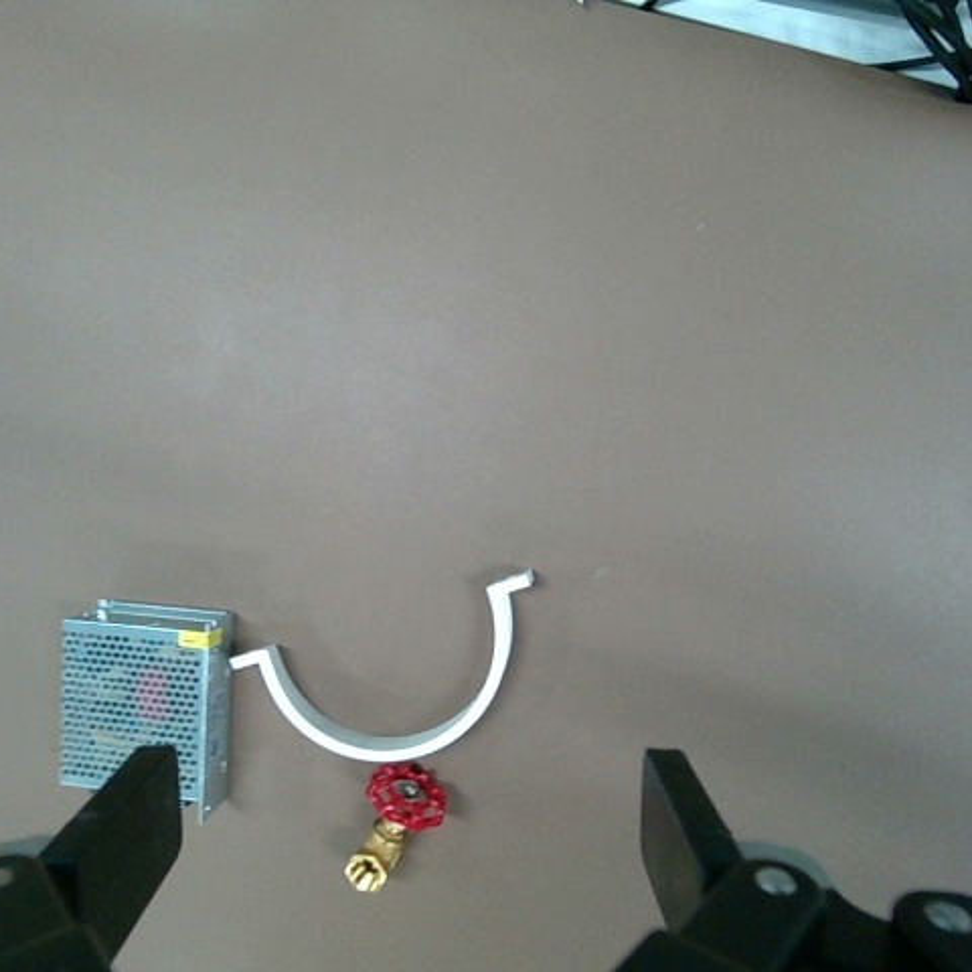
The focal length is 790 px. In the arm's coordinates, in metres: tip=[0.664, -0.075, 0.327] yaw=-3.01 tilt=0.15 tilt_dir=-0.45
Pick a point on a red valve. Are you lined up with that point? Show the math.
Red valve: at (408, 796)
Spot straight below the gripper: (511, 594)
Offset right in the image ~ -0.065 m
Offset up in the image ~ -0.122 m
Image right, in the arm's axes = (cos(yaw), sin(yaw)) = (cos(-3.01), sin(-3.01)) = (-0.991, -0.131)
Image up, in the arm's axes = (-sin(yaw), cos(yaw)) = (0.131, -0.991)
Move = offset right * image right + offset up * image up = -0.065 * (-0.991, -0.131) + (-0.122) * (0.131, -0.991) = (0.048, 0.129) m
Goal = tip + move = (0.664, -0.075) + (0.048, 0.129) = (0.712, 0.054) m
Distance to move = sqrt(0.048**2 + 0.129**2) = 0.138 m
Lined up (within 0.02 m)? 0.138 >= 0.02, so no
